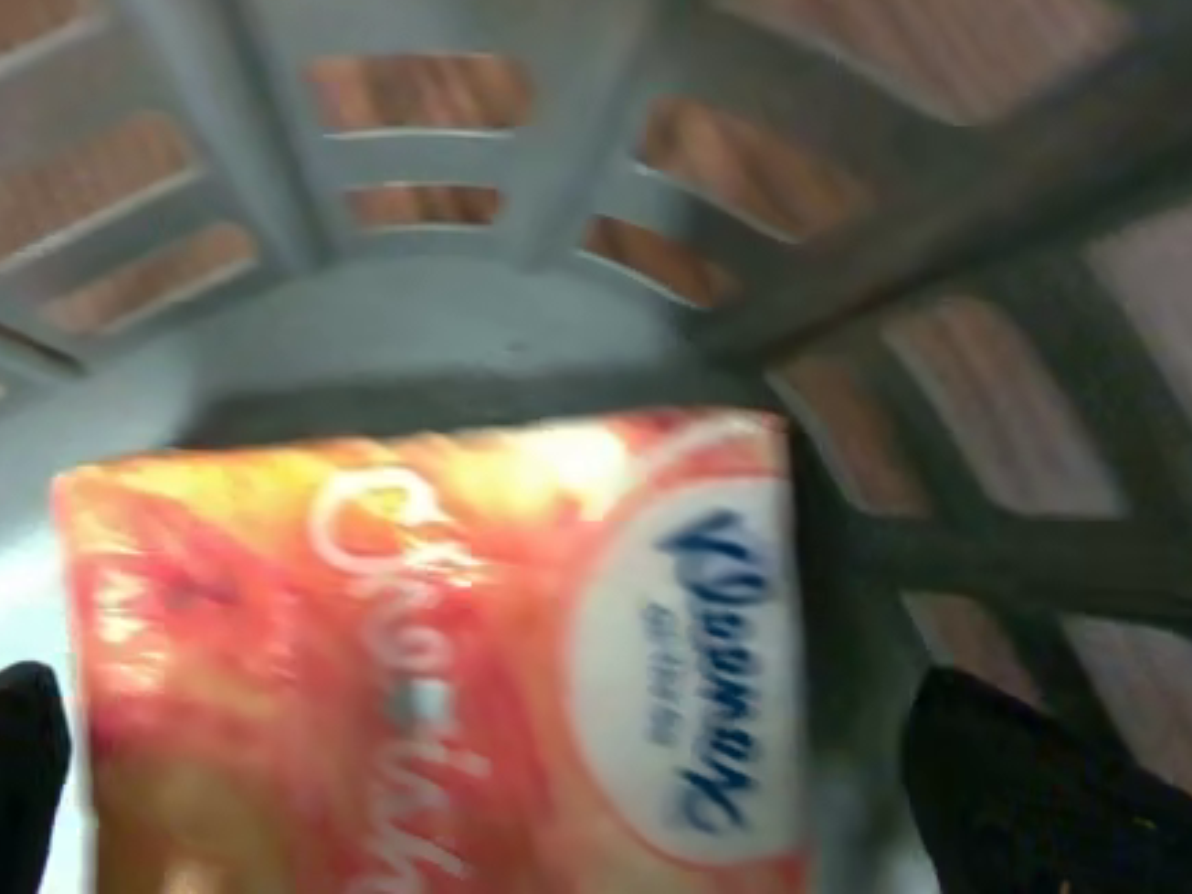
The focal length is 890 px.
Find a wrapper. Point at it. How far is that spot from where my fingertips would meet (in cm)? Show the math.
Where the fingertips would meet: pixel (470, 717), depth ≈ 9.5 cm
Wrapper: pixel (437, 637), depth ≈ 8.8 cm
Forward = object depth - fingertip depth = 8.8 - 9.5 = -0.7 cm
Right of the fingertips ≈ -0.3 cm
Down from the fingertips ≈ -1.0 cm
Distance = √(forward² + right² + down²) = √((-0.7)² + (-0.3)² + (-1.0)²) = 1.3 cm
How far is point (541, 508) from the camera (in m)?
0.09
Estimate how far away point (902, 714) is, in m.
0.12
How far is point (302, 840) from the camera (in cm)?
8.6
